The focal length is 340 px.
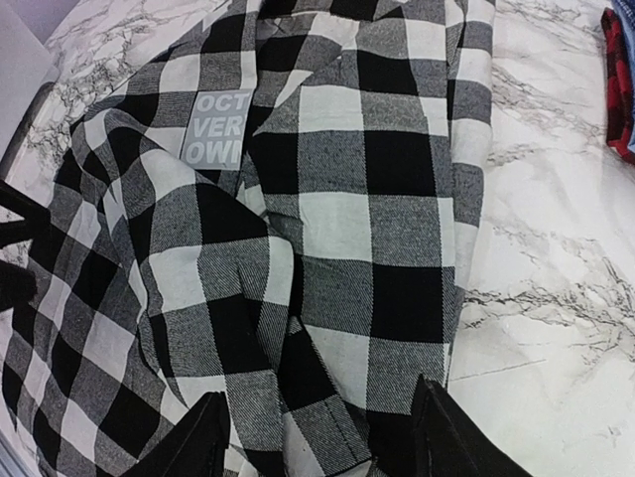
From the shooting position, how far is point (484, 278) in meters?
0.183

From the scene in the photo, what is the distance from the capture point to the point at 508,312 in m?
0.175

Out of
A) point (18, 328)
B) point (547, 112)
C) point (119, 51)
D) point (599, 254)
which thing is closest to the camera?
point (599, 254)

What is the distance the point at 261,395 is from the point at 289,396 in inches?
0.87

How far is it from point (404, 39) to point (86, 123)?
267 millimetres

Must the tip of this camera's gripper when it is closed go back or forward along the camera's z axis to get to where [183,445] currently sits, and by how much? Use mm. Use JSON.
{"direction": "back", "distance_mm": 30}

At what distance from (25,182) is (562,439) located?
0.548m

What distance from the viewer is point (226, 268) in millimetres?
167

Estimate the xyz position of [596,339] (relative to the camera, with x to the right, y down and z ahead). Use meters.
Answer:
(0.180, 0.065, 0.155)

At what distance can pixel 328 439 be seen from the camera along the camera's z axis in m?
0.147

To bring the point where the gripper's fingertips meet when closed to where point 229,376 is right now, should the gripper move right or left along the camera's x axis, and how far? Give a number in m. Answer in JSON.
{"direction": "left", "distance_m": 0.040}

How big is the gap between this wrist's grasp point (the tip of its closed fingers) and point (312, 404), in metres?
0.074

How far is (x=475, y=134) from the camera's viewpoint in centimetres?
18.9

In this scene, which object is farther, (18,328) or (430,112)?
(18,328)

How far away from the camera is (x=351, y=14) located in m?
0.256

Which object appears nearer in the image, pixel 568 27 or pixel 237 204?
pixel 237 204

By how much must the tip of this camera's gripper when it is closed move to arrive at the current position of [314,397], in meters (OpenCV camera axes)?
(0.001, 0.030, 0.068)

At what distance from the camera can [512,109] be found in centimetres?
21.0

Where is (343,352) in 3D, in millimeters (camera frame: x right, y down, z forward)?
(18, 60, 168)

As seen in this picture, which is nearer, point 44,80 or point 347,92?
point 347,92

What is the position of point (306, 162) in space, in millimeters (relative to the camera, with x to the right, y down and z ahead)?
(-2, -43, 198)

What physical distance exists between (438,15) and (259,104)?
0.531 ft

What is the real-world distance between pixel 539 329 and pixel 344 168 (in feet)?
0.499

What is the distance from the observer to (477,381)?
167mm

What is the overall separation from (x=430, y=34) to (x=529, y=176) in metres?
0.128

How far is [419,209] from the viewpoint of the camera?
7.20 inches

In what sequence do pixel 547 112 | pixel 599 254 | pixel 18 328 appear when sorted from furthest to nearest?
1. pixel 18 328
2. pixel 547 112
3. pixel 599 254
